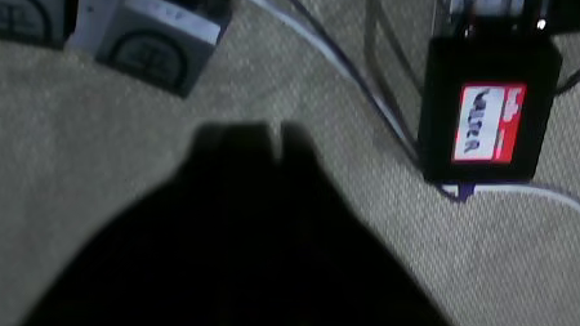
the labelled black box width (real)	10 centimeters
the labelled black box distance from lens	58 centimeters
